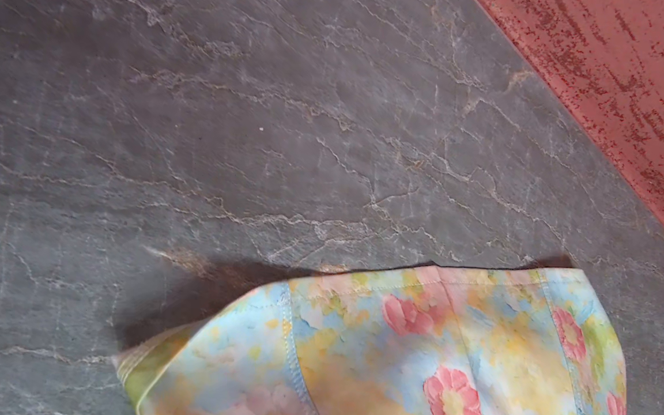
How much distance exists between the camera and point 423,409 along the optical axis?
235 millimetres

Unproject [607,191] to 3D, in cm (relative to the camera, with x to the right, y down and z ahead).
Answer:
(30.8, -1.5, 45.3)

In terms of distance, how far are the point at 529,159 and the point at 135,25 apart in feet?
1.12

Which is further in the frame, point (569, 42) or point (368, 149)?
point (569, 42)

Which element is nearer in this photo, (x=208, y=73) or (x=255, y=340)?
(x=255, y=340)

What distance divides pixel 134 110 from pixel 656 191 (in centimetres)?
60.1

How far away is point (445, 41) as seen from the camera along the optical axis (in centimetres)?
33.6

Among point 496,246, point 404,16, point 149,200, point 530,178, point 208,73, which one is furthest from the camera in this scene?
point 530,178

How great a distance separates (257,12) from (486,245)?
24.2 centimetres

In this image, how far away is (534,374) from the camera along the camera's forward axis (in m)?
0.31

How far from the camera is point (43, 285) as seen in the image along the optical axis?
168 mm

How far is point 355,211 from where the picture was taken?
10.46 inches

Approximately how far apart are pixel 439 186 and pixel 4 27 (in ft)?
0.91

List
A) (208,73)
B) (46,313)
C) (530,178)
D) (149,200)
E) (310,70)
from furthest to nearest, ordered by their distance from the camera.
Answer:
(530,178)
(310,70)
(208,73)
(149,200)
(46,313)

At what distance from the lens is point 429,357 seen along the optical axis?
25.6 cm

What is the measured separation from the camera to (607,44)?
1.261 feet

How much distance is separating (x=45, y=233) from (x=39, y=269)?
16 millimetres

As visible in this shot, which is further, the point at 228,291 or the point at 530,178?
the point at 530,178

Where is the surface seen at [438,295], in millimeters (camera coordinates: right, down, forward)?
(77, 61, 285)

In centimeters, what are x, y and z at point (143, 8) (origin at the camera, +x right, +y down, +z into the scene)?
(-10.1, -9.8, 21.0)

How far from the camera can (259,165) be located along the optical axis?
0.23 metres

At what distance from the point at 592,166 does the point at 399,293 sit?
308 millimetres

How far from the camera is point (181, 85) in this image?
21.5cm
